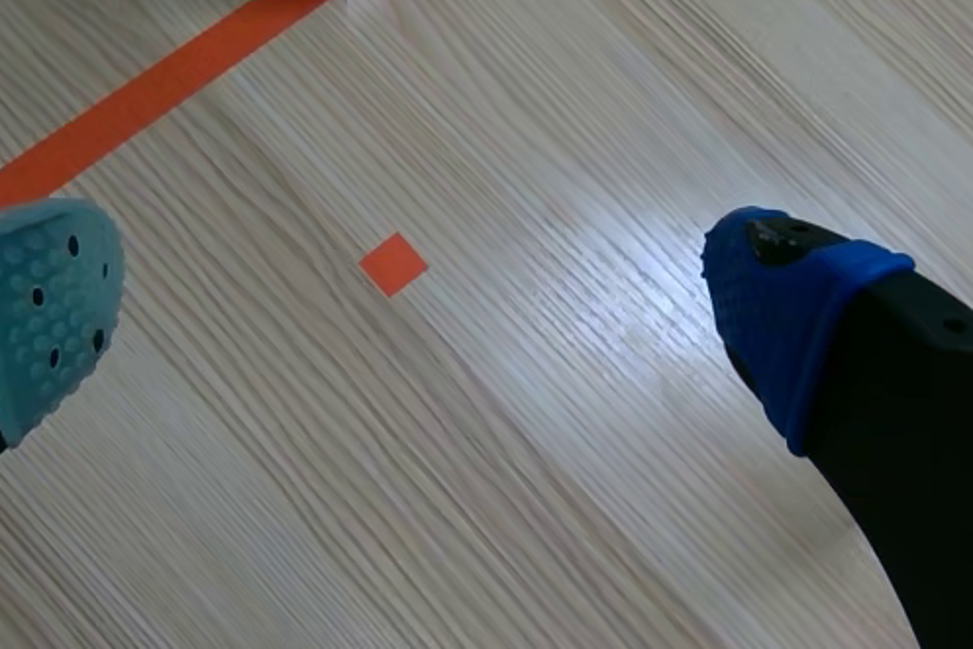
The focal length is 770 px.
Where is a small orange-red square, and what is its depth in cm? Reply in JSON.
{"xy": [391, 265], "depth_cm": 30.2}
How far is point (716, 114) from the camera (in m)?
0.345
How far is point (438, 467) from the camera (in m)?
0.284
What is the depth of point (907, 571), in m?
0.081
